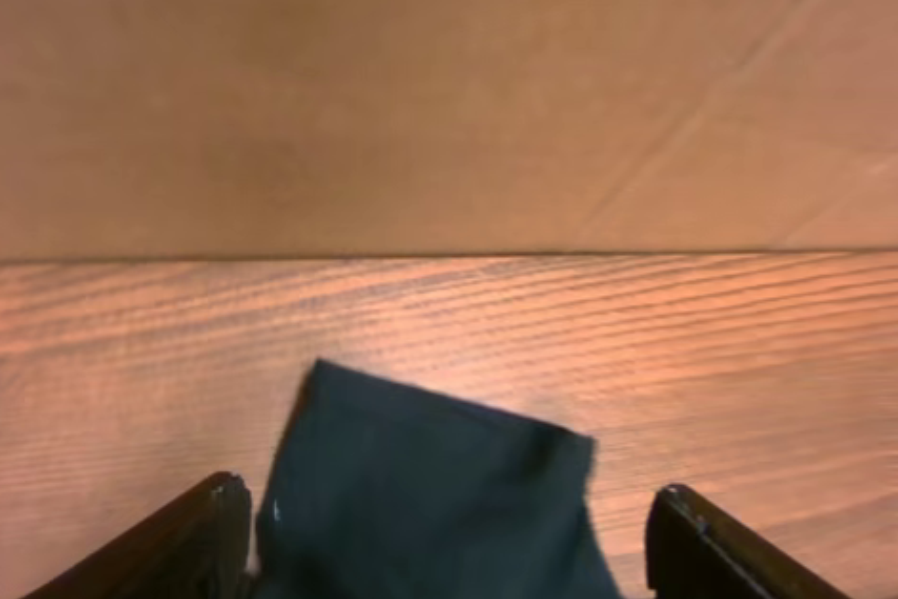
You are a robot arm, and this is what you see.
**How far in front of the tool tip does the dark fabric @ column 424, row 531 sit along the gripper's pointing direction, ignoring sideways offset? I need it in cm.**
13.7 centimetres

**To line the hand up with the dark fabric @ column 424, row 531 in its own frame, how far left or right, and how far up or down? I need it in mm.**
Left 13 millimetres, down 155 millimetres

